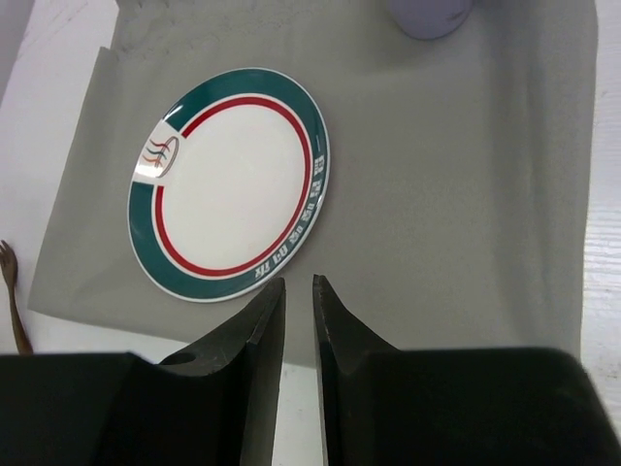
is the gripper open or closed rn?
Nearly closed, small gap

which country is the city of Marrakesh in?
Marrakesh is in Morocco.

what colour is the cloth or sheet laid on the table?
Grey

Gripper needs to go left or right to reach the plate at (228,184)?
left

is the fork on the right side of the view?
No, it's on the left

